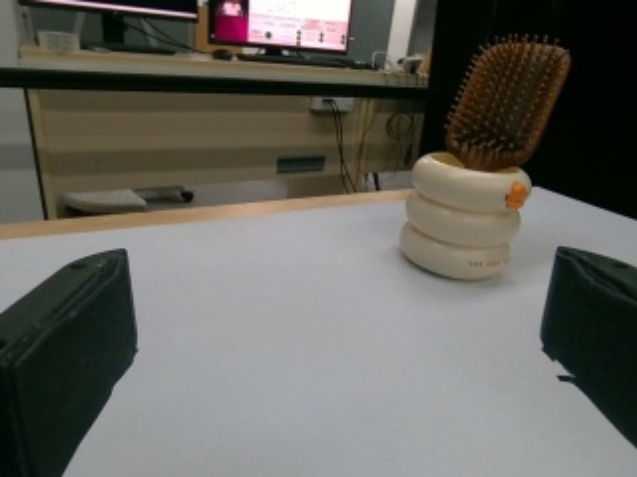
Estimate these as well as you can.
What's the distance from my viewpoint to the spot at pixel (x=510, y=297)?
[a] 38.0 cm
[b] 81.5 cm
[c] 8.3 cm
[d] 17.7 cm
a
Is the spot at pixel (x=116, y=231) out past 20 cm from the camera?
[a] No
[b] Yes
b
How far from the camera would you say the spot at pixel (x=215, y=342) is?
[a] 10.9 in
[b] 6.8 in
a
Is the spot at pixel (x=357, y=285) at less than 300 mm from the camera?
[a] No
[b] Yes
a
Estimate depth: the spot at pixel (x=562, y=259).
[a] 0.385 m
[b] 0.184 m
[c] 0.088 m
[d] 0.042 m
c
